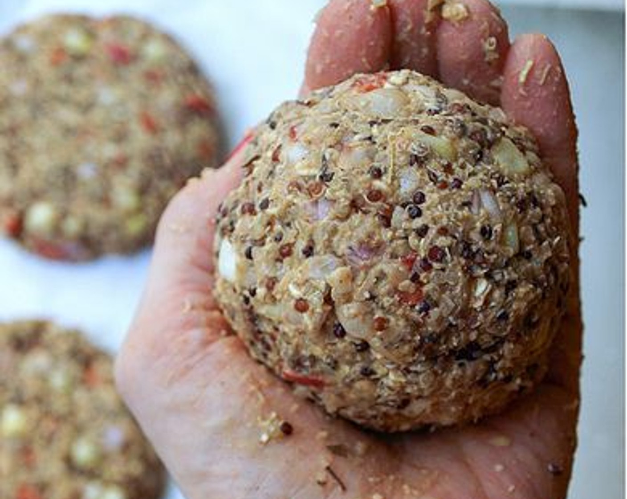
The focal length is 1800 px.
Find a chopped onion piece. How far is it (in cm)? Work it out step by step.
Position in the image: (382, 102)
Edge pixels: (353, 102), (409, 102)
Size in the image = 409 − 353 = 56 px
Physical size ≈ 1.1 cm
Depth = focal length × physical size / size in the image = 1800 × 1.1 / 56 = 35.4 cm
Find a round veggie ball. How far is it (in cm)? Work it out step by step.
Position in the image: (396, 253)
Edge pixels: (265, 123), (531, 386)
Size in the image = √((531 − 265)² + (386 − 123)²) = 374 px
Physical size ≈ 7.2 cm
Depth = focal length × physical size / size in the image = 1800 × 7.2 / 374 = 34.7 cm
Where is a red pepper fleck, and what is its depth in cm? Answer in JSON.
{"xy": [303, 378], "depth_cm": 35.8}
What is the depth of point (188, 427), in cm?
37.5
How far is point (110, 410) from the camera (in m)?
0.50
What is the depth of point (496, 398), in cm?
36.5
